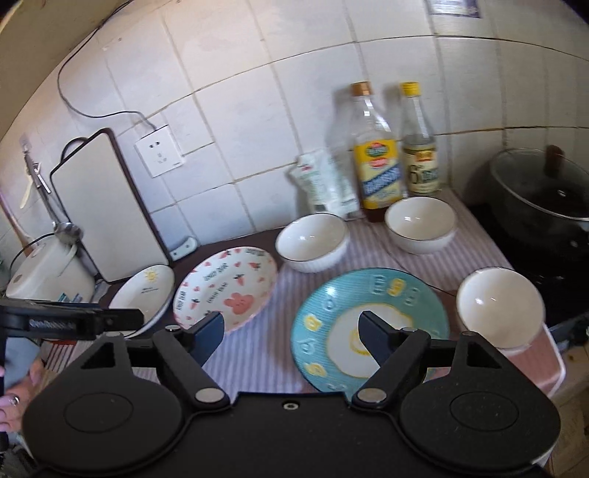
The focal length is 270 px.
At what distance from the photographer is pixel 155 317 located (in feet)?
1.481

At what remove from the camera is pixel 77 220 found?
54.6cm

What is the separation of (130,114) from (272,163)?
318 millimetres

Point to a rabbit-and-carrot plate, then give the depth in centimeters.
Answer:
(226, 285), 48.5 centimeters

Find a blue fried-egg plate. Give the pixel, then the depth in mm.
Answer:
(340, 337), 340 mm

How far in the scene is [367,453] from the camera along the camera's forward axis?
4.0 cm

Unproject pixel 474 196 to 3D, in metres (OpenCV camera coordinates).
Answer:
(0.426, -0.138, 0.515)

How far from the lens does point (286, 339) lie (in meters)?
0.368

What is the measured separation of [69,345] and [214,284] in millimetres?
472

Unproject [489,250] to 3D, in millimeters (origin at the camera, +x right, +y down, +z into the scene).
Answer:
(325, -7, 359)

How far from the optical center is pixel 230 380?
1.116ft

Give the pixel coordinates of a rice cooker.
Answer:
[48, 272]

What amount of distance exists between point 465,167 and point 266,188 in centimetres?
43.6

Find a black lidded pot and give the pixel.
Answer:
[545, 195]

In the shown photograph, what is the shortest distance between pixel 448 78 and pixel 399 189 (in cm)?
25.0

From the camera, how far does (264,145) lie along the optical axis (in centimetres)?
48.3

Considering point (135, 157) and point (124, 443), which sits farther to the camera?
point (135, 157)

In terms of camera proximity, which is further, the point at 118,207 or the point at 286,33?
the point at 118,207

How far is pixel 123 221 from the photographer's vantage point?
0.541 m

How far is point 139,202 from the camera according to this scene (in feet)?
1.694

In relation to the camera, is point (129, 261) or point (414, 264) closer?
point (414, 264)

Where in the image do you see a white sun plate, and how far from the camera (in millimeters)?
(145, 294), 550 millimeters
